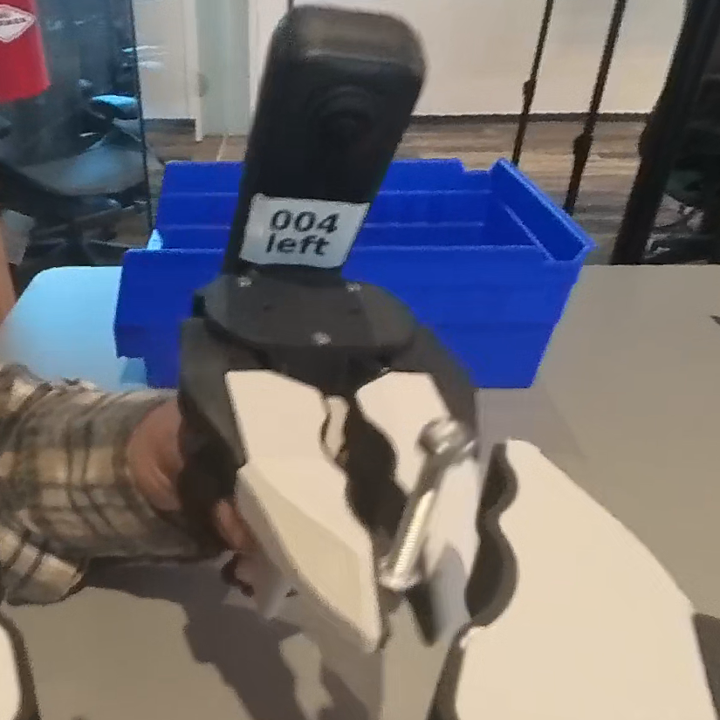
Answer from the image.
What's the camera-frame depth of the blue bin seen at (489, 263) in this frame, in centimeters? ~45.5 centimeters
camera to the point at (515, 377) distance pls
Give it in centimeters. ~50.9 centimeters
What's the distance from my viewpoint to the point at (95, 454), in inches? ~10.7 inches
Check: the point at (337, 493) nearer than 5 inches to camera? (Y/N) N
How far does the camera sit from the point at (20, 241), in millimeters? ~2151 millimeters
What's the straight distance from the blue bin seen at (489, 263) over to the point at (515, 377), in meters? ~0.093 meters
